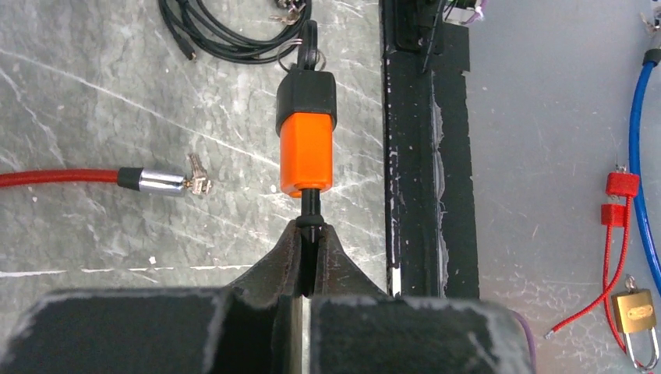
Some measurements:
What is the distance between the camera and the point at (x=413, y=280)? I need it in metres. Roughly is fine.
0.41

From this vantage point, how far off is the point at (x=211, y=211)? I need it in metres. Roughly is fine.
0.36

Tell me if the point at (x=430, y=236) is farther away than the point at (x=516, y=71).
No

If I'm looking through this camera, how far away is the point at (x=69, y=119)? I need it in metres. Roughly is fine.
0.33

Please identify which of the point at (x=539, y=351) and the point at (x=181, y=114) is nearest the camera.
point at (x=181, y=114)

